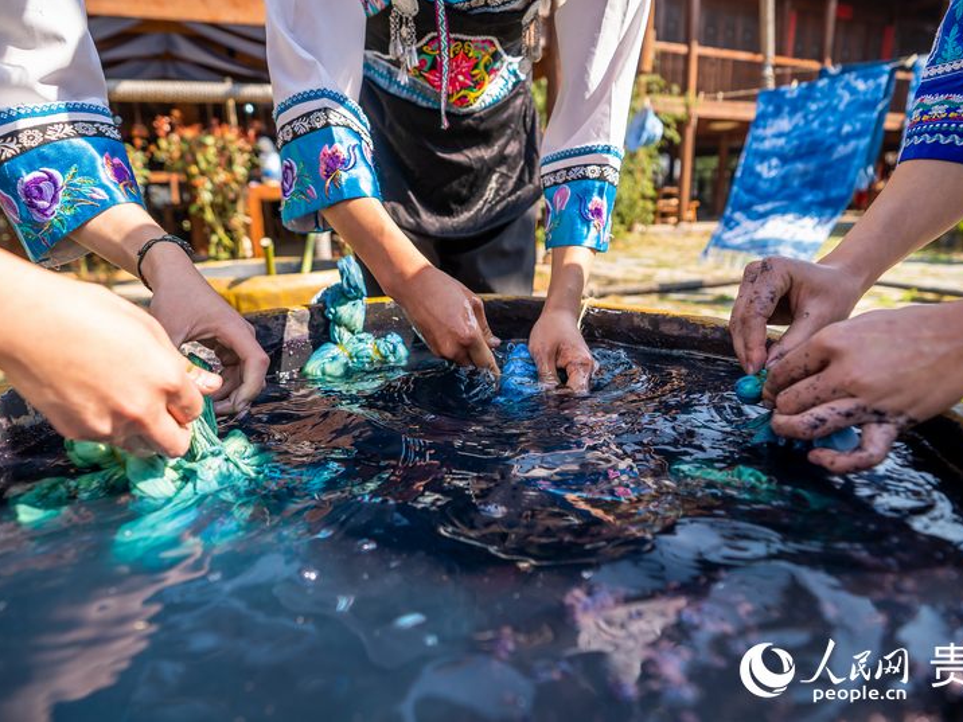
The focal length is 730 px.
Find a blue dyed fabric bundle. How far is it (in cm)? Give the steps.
Pixel: (151, 484)
Edge pixels: (14, 511), (272, 460)
Size in pixels = √((272 - 14)² + (511 - 460)²) = 263 px
Real size ≈ 24.3 cm
Distance = focal length × real size / size in pixels = 730 × 24.3 / 263 = 67.4 cm
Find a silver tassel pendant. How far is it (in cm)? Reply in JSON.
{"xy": [404, 31], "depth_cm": 101.1}
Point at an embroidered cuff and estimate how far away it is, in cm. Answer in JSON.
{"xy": [51, 171], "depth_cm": 75.0}
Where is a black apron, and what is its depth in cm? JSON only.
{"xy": [460, 164], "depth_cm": 117.0}
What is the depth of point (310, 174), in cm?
86.7
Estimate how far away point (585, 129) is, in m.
1.025
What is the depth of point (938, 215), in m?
0.753
